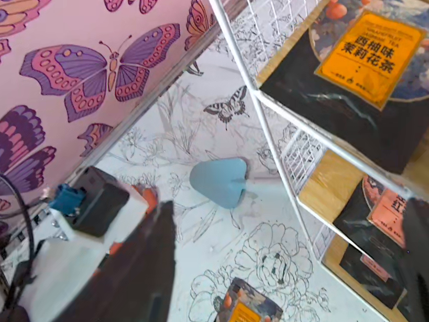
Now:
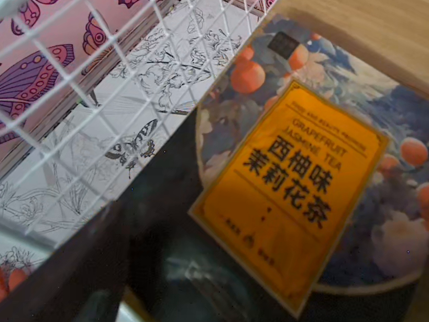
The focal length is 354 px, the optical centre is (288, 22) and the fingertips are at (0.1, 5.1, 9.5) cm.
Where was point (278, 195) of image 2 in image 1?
[363, 60]
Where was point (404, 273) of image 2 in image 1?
out of view
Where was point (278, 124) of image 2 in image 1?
[358, 31]
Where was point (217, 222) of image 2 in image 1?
[330, 75]
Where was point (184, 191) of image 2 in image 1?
[309, 65]
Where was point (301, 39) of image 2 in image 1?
out of view
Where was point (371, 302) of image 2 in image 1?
[421, 104]
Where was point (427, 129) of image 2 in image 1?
out of view
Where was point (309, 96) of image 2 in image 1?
[376, 16]
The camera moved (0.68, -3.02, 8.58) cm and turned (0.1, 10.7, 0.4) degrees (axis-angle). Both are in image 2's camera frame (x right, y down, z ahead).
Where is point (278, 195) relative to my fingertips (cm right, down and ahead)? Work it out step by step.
In image 1: (363, 60)
Lens distortion: small
Without the rotation = (363, 60) rotated by (-0.1, -10.7, -0.4) degrees = (296, 60)
Parallax in y = 60 − 195 = -135 px
Pixels from centre = 60 − 22 = 38 px
Depth = (focal length × move down − pixels from centre × move ahead) / parallax = (354 × (-3.02) − 38 × 8.58) / (-135) = (-1069.08 − 326.04) / (-135) = -1395.12 / (-135) = 10.3 cm
Right of the camera ≈ -0.3 cm
Down from the camera ≈ 4.7 cm
From the fingertips = (right, down, depth) − fingertips = (-0.3, 4.7, 10.3) − (0.1, 5.1, 9.5) = (-0.4, -0.4, 0.8) cm
Would closing now pinch that exact spot? maybe
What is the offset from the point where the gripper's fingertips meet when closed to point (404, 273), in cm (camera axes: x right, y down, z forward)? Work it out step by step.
In image 1: out of view, so can't triangulate
Depth by eye ≈ 8.8 cm
Right of the camera ≈ 2.9 cm
Down from the camera ≈ 5.8 cm
From the fingertips = (right, down, depth) − fingertips = (2.9, 5.8, 8.8) − (0.1, 5.1, 9.5) = (2.8, 0.7, -0.7) cm
Would closing now pinch that exact spot? maybe
